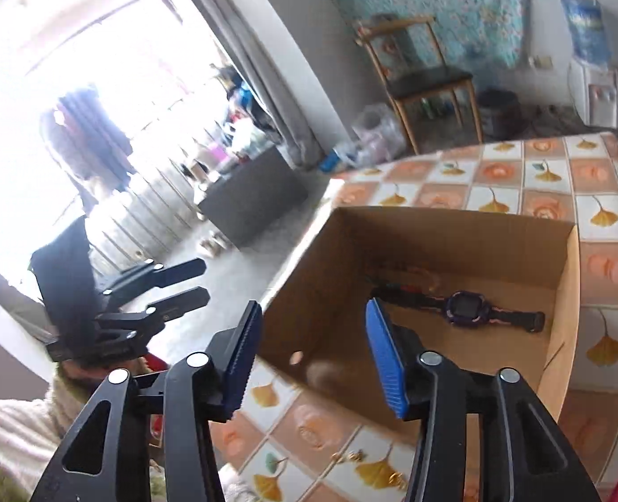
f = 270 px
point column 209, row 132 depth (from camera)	89.4 in
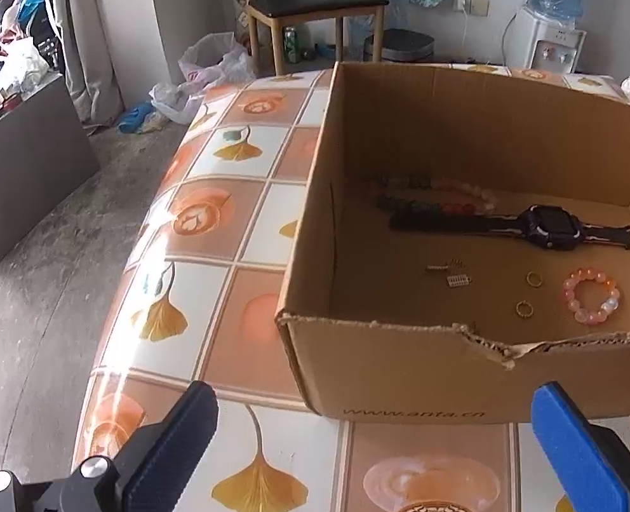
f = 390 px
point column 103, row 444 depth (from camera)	7.8 in
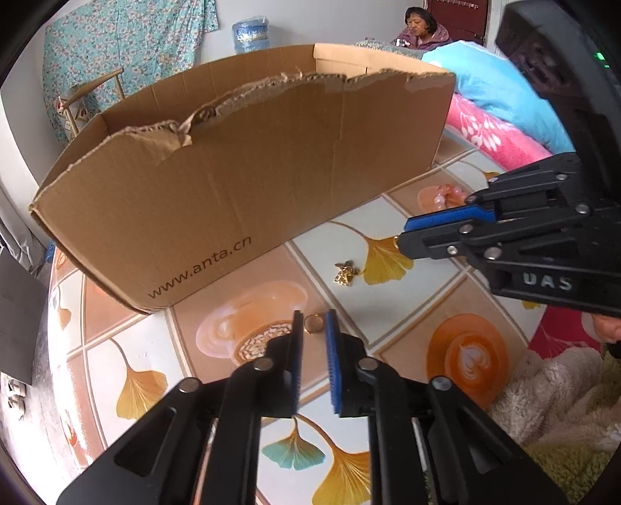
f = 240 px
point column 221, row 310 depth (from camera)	5.4 in
